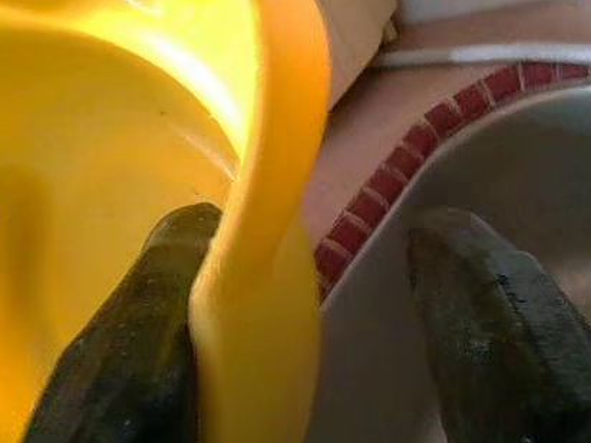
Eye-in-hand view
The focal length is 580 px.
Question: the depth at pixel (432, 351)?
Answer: 3 in.

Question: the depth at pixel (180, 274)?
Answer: 3 in.

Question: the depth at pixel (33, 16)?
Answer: 3 in.

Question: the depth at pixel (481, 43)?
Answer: 14 in.

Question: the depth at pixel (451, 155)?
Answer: 13 in.

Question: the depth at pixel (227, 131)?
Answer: 3 in.

